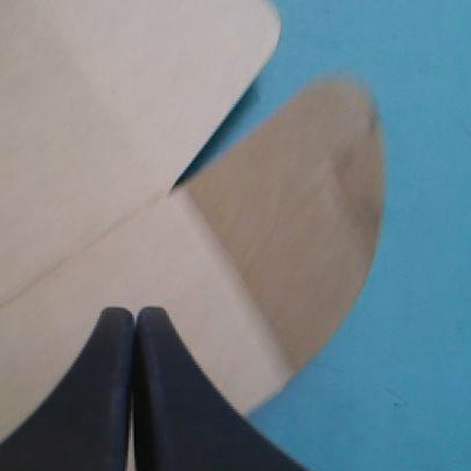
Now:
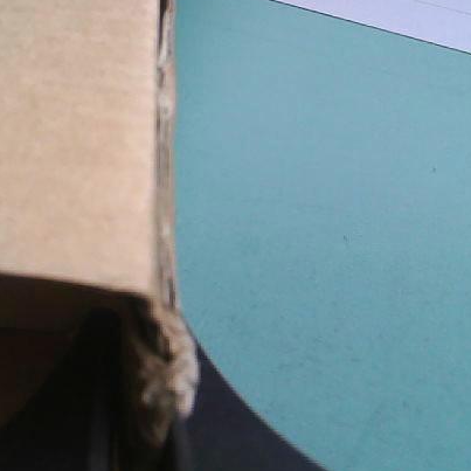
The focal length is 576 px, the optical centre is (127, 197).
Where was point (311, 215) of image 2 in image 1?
out of view
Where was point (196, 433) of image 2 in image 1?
on the gripper
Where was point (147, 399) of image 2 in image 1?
on the gripper
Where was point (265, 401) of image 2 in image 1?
out of view
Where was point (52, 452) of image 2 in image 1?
on the gripper
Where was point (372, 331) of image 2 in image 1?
out of view
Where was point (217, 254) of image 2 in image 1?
out of view
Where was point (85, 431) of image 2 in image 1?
on the gripper
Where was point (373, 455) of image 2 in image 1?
out of view
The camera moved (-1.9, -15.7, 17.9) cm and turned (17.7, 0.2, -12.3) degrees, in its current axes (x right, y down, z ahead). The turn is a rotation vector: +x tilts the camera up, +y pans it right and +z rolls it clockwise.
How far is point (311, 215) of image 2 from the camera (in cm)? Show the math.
Same point in image 1: out of view, so can't triangulate
Estimated depth ≈ 30.5 cm
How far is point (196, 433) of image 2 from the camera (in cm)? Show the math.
Same point in image 1: it moves with the camera, so can't triangulate
Estimated depth ≈ 7.5 cm
